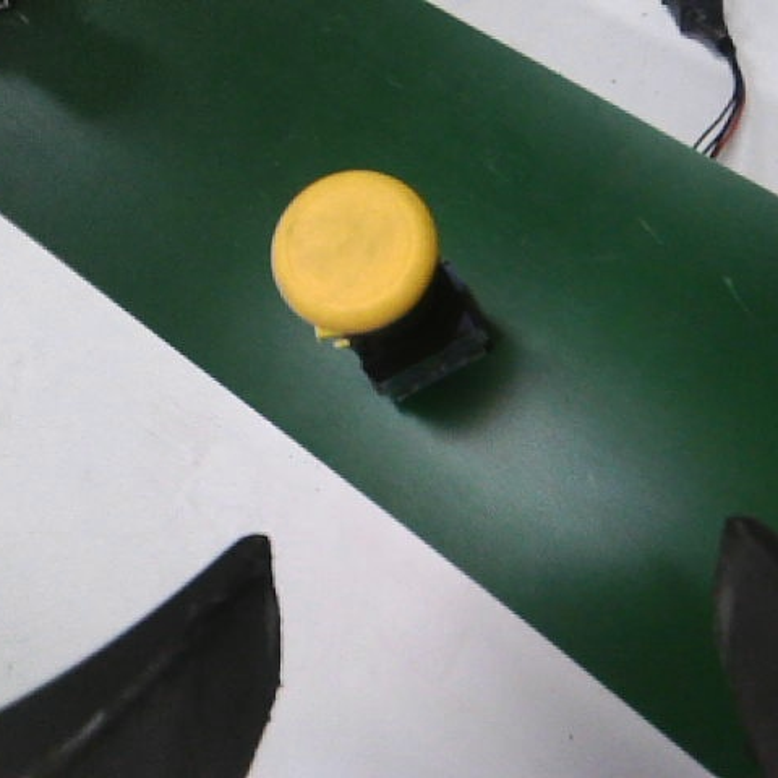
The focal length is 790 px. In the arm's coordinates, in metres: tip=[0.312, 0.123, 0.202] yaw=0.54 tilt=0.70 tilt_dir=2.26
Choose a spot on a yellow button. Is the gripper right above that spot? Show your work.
Yellow button: pixel (357, 239)
Going straight down, the gripper lands at: (553, 613)
Offset right in the image ≈ -0.032 m
Offset up in the image ≈ 0.074 m
Image right, in the arm's axes = (cos(yaw), sin(yaw)) = (cos(0.54), sin(0.54)) = (0.858, 0.514)
Image up, in the arm's axes = (-sin(yaw), cos(yaw)) = (-0.514, 0.858)
Move = offset right × image right + offset up × image up = -0.032 × (0.858, 0.514) + 0.074 × (-0.514, 0.858) = (-0.065, 0.047) m
Goal = tip + move = (0.312, 0.123) + (-0.065, 0.047) = (0.247, 0.170) m
Length of the move = √((-0.065)² + 0.047²) = 0.080 m
Lined up (within 0.02 m)? 0.080 ≥ 0.02, so no
